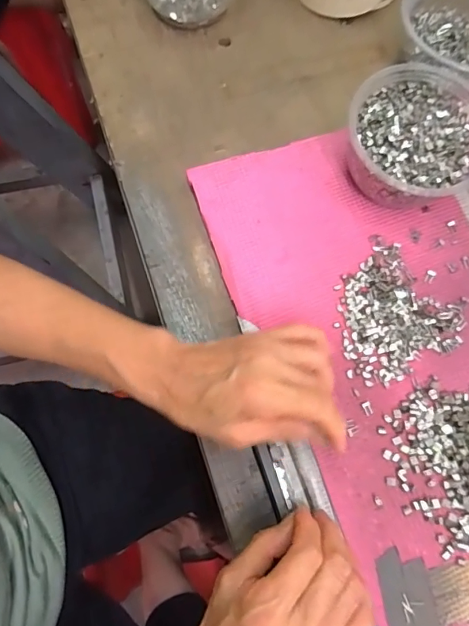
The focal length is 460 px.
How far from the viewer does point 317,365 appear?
0.32 m

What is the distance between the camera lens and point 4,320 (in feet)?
1.04

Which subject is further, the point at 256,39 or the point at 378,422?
the point at 256,39

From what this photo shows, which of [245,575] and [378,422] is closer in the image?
[245,575]

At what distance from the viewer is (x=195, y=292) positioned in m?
0.39

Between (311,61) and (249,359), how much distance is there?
1.090 ft

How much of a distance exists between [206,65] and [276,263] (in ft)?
0.71

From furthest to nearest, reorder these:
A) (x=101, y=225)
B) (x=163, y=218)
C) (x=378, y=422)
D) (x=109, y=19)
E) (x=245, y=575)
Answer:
(x=101, y=225) > (x=109, y=19) > (x=163, y=218) > (x=378, y=422) > (x=245, y=575)

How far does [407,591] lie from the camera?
331 millimetres

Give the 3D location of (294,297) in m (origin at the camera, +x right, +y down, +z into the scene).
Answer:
(0.049, -0.013, 0.384)

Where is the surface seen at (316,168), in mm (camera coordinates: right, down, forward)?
(73, -129, 417)

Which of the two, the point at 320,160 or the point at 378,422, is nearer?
the point at 378,422

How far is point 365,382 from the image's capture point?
36.7cm

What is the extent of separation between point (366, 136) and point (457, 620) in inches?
14.22

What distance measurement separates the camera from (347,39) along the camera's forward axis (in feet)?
1.55

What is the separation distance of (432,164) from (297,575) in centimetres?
30.9

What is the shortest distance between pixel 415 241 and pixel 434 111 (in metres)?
0.10

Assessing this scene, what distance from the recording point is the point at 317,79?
1.505 ft

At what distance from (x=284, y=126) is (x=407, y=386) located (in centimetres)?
25.8

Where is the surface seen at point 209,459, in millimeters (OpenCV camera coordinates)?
(-20, 116, 363)

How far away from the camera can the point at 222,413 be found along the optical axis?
0.29 metres

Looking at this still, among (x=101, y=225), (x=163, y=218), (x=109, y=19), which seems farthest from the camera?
(x=101, y=225)

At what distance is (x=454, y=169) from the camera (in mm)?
373
